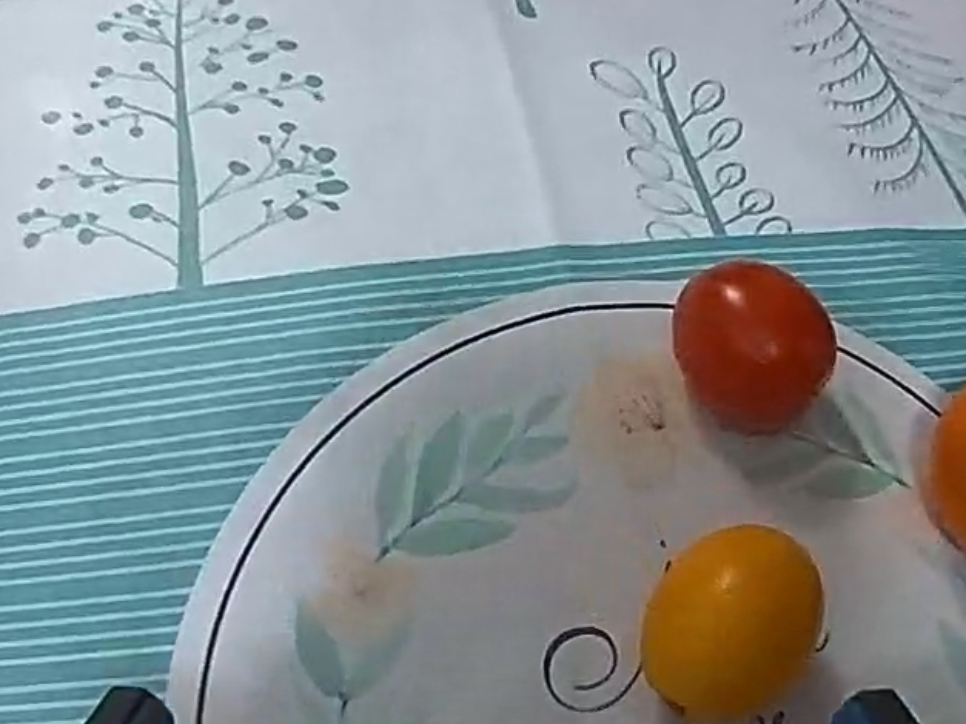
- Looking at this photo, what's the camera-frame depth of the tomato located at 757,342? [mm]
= 181
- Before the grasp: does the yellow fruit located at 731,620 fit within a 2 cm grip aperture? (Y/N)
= N.
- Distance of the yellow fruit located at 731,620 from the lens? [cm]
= 15.3
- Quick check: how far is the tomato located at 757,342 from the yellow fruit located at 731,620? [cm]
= 5.8
